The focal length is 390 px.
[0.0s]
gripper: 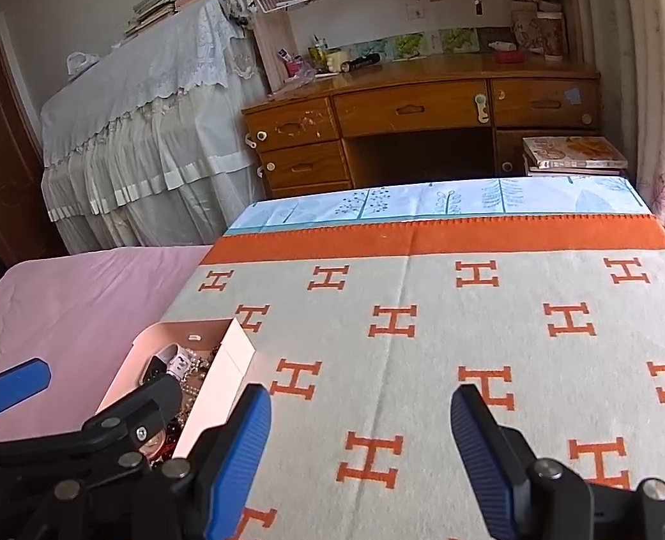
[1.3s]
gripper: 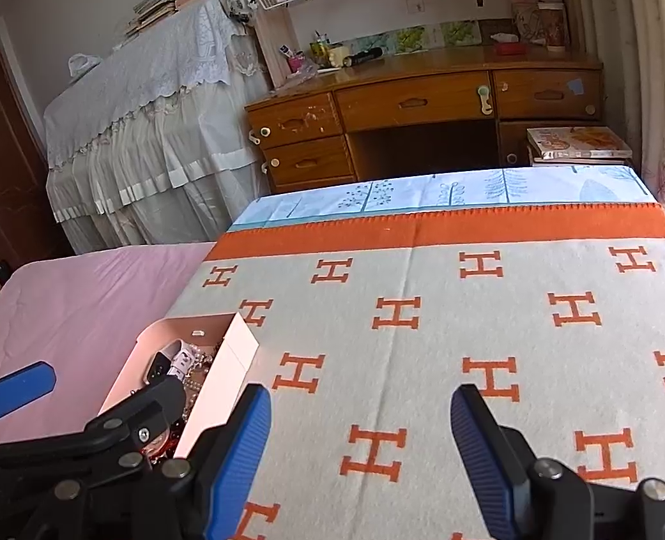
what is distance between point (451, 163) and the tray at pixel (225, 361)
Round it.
The segment joining point (451, 163) and the tray at pixel (225, 361) has a length of 50 inches.
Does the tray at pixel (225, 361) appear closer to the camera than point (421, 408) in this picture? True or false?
false
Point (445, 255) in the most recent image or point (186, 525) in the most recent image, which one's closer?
Between point (186, 525) in the most recent image and point (445, 255) in the most recent image, the one closer to the camera is point (186, 525) in the most recent image.
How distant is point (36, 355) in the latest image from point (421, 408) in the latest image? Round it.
Measured point to point, point (421, 408) in the latest image and point (36, 355) in the latest image are 40 inches apart.
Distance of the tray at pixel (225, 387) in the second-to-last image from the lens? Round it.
As far as I can tell, the tray at pixel (225, 387) in the second-to-last image is 14 inches from the camera.
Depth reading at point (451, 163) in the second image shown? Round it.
The image puts point (451, 163) in the second image shown at a depth of 55 inches.
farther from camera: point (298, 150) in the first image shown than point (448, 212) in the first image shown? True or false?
true
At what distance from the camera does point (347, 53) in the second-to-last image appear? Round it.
The depth at point (347, 53) in the second-to-last image is 60 inches.
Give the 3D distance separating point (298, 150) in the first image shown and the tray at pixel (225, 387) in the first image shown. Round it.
The real-world distance between point (298, 150) in the first image shown and the tray at pixel (225, 387) in the first image shown is approximately 44 inches.
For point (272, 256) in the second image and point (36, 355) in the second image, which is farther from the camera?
From the camera's viewpoint, the farther of point (272, 256) in the second image and point (36, 355) in the second image is point (36, 355) in the second image.
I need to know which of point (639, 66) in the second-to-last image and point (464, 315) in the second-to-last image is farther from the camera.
Ranking point (639, 66) in the second-to-last image and point (464, 315) in the second-to-last image by depth, the farther comes out as point (639, 66) in the second-to-last image.
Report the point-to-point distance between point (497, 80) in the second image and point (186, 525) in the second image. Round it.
Between point (497, 80) in the second image and point (186, 525) in the second image, the distance is 47 inches.
